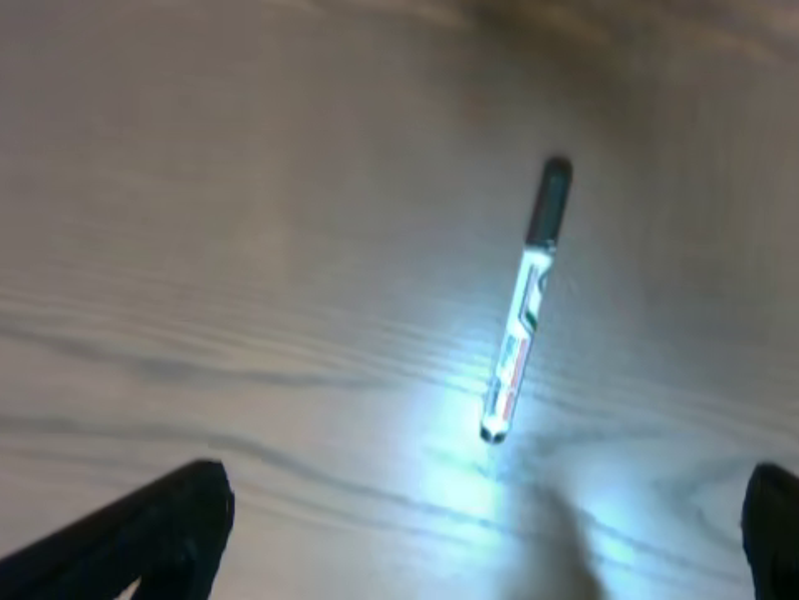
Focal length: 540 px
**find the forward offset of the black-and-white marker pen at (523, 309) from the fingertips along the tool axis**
0.156 m

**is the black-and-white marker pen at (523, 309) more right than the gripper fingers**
Yes

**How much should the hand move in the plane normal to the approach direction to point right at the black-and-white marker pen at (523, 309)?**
Right: 0.021 m and down: 0.043 m

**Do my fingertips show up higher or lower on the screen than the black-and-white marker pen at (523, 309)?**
Lower

